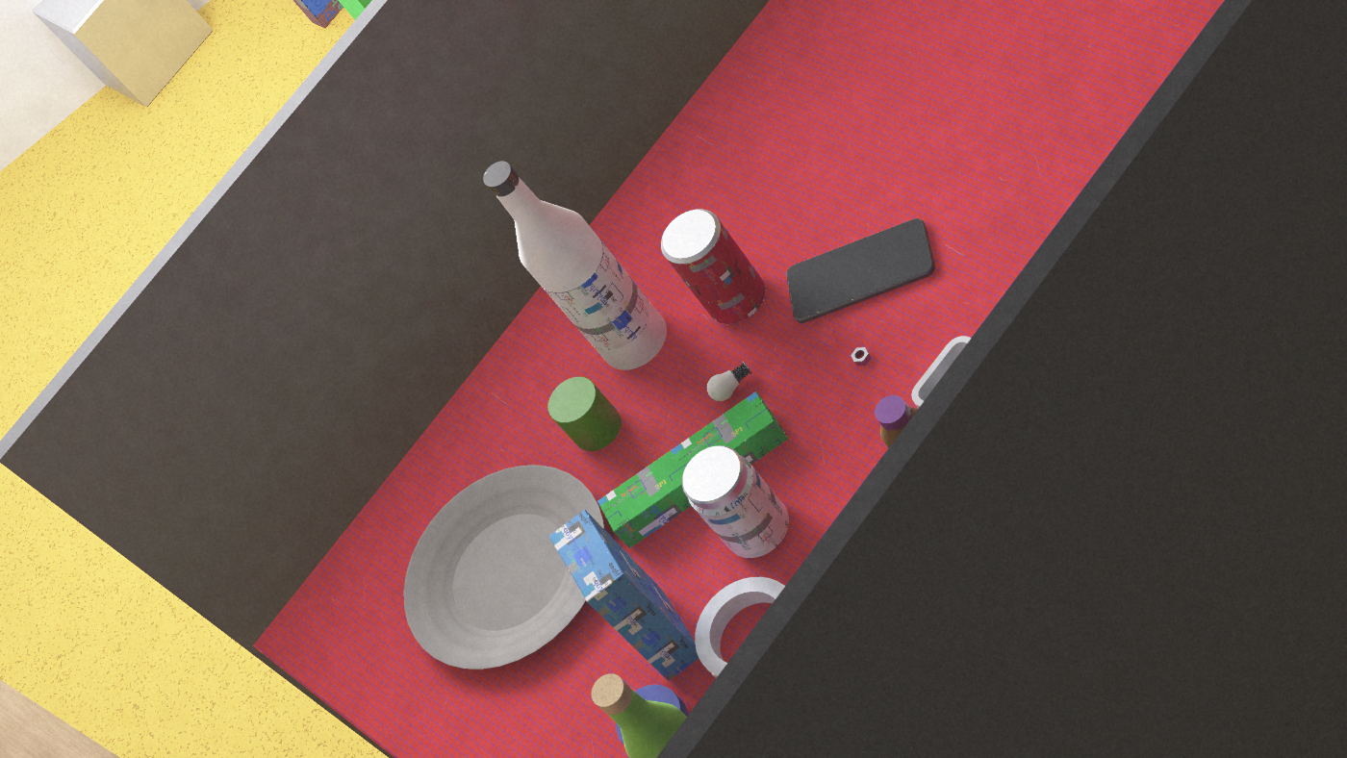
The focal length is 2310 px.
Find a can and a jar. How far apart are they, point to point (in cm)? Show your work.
Can: pixel (713, 266), depth ≈ 231.5 cm
Jar: pixel (735, 501), depth ≈ 215.0 cm
Gap in the image plane ≈ 22.7 cm
Depth gap = 231.5 - 215.0 = 16.5 cm
Straight-line distance = √(gap in the image plane² + depth gap²) = √(22.7² + 16.5²) = 28.1 cm
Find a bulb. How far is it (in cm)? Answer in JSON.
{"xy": [726, 383], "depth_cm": 232.8}
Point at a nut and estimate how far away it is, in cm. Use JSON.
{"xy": [859, 353], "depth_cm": 229.8}
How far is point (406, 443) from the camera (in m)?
2.761
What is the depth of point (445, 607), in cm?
235.3
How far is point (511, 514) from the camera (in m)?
2.384
